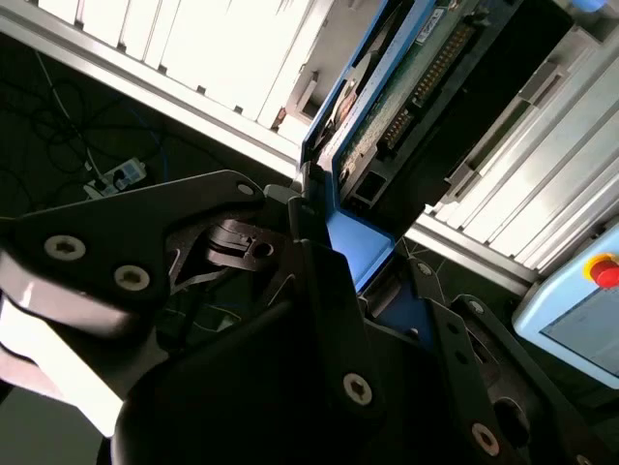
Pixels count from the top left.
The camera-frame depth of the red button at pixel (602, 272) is 40.0 centimeters.
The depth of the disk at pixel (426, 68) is 11.7 centimeters.
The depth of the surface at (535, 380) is 9.9 centimeters.
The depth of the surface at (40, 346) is 6.8 centimeters.
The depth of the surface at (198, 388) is 6.1 centimeters.
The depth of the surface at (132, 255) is 7.3 centimeters.
